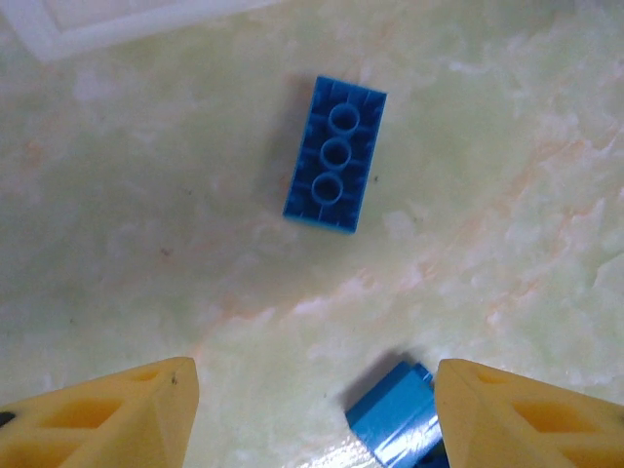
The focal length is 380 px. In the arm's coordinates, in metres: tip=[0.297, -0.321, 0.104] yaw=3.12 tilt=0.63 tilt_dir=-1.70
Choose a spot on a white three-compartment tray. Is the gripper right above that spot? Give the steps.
White three-compartment tray: pixel (55, 28)
Spot straight below the gripper: (302, 317)
Gap right in the image ≈ -0.102 m
Gap up in the image ≈ 0.115 m
Image right, in the arm's axes = (cos(yaw), sin(yaw)) = (cos(3.12), sin(3.12)) = (-1.000, 0.022)
Image up, in the arm's axes = (-sin(yaw), cos(yaw)) = (-0.022, -1.000)
Move = gap right * image right + gap up * image up = -0.102 * (-1.000, 0.022) + 0.115 * (-0.022, -1.000) = (0.099, -0.117) m
Goal = tip + move = (0.297, -0.321) + (0.099, -0.117) = (0.396, -0.438) m
Length of the move = sqrt(0.099^2 + (-0.117)^2) = 0.153 m
Lined up (within 0.02 m)? 0.153 >= 0.02, so no
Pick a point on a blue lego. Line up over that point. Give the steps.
Blue lego: pixel (330, 177)
Spot straight below the gripper: (302, 317)
Gap right in the image ≈ 0.010 m
Gap up in the image ≈ 0.062 m
Image right, in the arm's axes = (cos(yaw), sin(yaw)) = (cos(3.12), sin(3.12)) = (-1.000, 0.022)
Image up, in the arm's axes = (-sin(yaw), cos(yaw)) = (-0.022, -1.000)
Move = gap right * image right + gap up * image up = 0.010 * (-1.000, 0.022) + 0.062 * (-0.022, -1.000) = (-0.011, -0.062) m
Goal = tip + move = (0.297, -0.321) + (-0.011, -0.062) = (0.286, -0.383) m
Length of the move = sqrt((-0.011)^2 + (-0.062)^2) = 0.063 m
Lined up to begin with (within 0.02 m)? 0.063 >= 0.02, so no
